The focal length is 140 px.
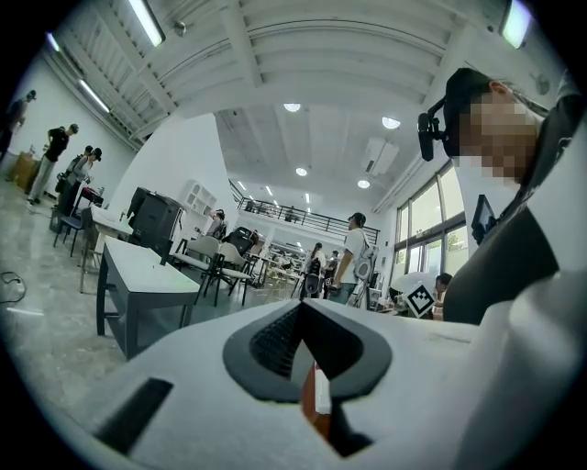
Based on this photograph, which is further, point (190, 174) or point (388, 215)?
point (388, 215)

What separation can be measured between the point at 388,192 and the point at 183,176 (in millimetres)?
6849

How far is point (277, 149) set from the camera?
5817 mm

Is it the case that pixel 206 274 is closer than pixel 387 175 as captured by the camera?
Yes

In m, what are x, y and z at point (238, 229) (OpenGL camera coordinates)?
(-1.070, 0.039, -2.292)

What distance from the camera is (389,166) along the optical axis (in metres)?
4.575

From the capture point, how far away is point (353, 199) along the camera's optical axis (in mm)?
7115

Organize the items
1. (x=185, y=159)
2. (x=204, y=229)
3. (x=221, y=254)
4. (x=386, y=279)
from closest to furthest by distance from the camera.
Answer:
1. (x=221, y=254)
2. (x=185, y=159)
3. (x=204, y=229)
4. (x=386, y=279)

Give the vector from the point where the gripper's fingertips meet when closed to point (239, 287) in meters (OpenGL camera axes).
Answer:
(-1.223, -1.073, -2.430)

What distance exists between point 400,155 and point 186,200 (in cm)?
669.3

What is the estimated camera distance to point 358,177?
5803 mm

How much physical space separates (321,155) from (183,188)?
5161mm

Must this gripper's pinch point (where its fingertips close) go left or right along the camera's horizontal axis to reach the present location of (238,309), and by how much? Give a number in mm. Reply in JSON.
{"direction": "left", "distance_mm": 803}

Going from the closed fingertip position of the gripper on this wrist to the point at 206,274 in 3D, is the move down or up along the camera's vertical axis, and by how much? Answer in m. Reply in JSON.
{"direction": "down", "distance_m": 0.423}

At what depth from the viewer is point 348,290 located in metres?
1.353

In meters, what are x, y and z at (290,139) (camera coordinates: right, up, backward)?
(-0.408, 3.880, -5.143)

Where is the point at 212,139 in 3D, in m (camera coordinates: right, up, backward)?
(-2.296, 2.444, -2.836)

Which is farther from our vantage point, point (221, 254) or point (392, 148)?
point (392, 148)

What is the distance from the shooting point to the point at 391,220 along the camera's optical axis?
17.728 ft

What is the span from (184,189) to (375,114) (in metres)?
5.669

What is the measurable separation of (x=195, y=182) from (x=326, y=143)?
4.713 m

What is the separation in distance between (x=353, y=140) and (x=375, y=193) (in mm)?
2904

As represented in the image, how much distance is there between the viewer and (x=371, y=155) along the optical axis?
4.229m

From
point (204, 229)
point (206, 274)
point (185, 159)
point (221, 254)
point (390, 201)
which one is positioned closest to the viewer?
point (206, 274)

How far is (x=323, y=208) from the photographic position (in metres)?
7.499

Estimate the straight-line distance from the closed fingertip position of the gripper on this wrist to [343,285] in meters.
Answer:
1.409

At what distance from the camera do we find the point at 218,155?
332.6 centimetres
